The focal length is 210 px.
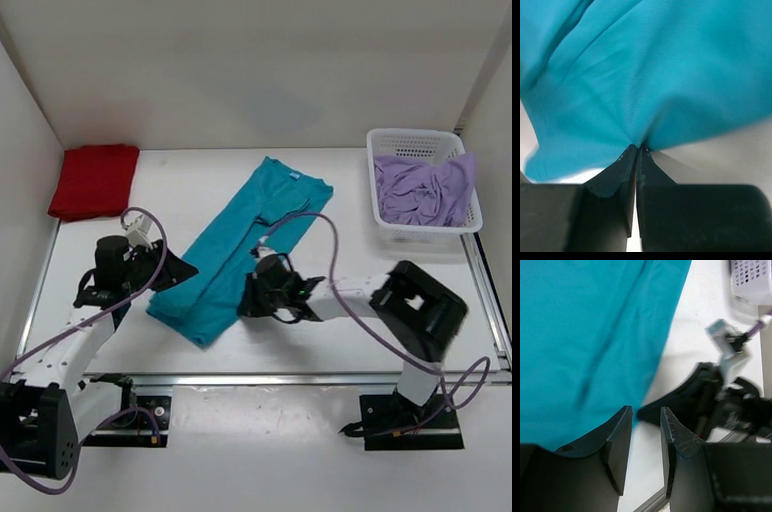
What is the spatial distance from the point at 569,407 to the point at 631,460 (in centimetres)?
12.6

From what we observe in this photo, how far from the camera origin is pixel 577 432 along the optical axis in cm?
24.7

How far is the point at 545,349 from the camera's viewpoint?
0.222 metres

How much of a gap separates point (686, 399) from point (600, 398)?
11.3cm

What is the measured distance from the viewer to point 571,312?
24.2cm

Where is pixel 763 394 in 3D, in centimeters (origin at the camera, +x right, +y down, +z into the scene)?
(42.4, 2.9, 72.5)

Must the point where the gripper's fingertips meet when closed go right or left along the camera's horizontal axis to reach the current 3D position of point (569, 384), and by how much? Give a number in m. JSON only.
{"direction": "left", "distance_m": 0.088}

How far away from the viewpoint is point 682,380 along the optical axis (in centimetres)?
38.9

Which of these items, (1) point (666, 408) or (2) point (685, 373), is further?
(2) point (685, 373)

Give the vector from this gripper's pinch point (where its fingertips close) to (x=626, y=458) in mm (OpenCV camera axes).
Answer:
(-11, 25, -25)

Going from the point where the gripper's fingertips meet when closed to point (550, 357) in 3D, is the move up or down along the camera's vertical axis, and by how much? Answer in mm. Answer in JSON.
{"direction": "up", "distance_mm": 49}

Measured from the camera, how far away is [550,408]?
0.227m

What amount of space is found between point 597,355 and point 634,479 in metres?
0.190

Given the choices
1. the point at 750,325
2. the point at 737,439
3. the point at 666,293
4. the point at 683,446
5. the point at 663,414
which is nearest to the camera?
the point at 683,446

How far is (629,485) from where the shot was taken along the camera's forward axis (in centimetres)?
30.0

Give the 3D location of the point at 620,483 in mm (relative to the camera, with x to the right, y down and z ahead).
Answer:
(-13, 51, 106)

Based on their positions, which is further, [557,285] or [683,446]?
[557,285]

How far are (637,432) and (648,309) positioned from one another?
0.195m

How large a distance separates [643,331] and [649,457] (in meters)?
0.199

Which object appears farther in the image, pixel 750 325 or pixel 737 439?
pixel 750 325

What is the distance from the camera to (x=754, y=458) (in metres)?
0.032

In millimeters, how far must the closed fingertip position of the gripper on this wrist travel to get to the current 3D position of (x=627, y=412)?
24

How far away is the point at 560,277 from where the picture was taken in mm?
234

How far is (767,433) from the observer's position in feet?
0.847

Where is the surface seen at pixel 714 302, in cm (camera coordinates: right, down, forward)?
(16.0, -19.4, 47.4)

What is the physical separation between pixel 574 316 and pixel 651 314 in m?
0.131

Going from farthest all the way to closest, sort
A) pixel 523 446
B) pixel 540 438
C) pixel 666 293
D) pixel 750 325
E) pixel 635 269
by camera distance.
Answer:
pixel 750 325
pixel 666 293
pixel 635 269
pixel 540 438
pixel 523 446
